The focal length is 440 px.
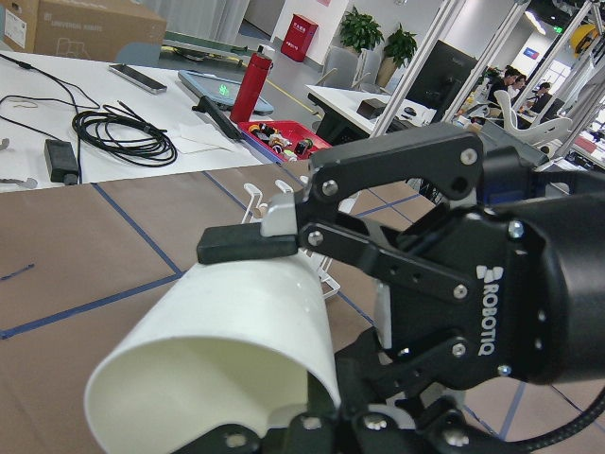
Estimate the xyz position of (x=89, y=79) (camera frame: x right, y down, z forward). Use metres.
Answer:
(-0.592, -0.399, 1.189)

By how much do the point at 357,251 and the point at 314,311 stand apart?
0.091ft

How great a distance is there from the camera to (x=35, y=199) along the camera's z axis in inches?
24.87

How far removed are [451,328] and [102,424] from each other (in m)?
0.132

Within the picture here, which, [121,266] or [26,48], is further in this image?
[26,48]

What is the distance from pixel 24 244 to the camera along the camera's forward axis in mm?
559

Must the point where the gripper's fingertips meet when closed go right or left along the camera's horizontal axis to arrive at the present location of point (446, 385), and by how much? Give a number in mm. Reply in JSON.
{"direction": "right", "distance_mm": 46}

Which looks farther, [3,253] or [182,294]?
[3,253]

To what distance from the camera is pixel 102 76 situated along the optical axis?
1.248 m

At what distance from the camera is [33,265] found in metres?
0.539

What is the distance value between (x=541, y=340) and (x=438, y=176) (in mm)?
69

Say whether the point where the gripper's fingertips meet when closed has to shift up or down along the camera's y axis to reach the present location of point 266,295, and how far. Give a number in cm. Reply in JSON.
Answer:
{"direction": "up", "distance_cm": 3.5}

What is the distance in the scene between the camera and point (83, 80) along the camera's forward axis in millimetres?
1169

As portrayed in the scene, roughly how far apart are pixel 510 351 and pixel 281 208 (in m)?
0.108

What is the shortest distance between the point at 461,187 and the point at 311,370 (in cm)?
8.3

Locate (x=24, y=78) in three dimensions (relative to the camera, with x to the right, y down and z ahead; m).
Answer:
(-0.678, -0.356, 1.044)

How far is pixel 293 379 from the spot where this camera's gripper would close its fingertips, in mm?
32

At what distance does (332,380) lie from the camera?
12.9cm

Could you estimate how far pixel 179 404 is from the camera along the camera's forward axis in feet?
0.577

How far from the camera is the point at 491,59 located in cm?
182.1

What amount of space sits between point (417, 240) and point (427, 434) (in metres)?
0.073

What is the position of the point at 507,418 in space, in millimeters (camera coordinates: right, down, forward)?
(318, 305, 691)

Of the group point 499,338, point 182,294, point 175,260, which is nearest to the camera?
point 182,294

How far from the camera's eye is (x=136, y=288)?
581mm

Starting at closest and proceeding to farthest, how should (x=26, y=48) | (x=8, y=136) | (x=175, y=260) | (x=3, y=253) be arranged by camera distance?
1. (x=3, y=253)
2. (x=175, y=260)
3. (x=8, y=136)
4. (x=26, y=48)

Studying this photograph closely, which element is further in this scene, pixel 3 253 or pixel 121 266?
pixel 121 266

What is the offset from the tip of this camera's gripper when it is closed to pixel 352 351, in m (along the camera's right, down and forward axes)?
(0.009, -0.002, 0.036)
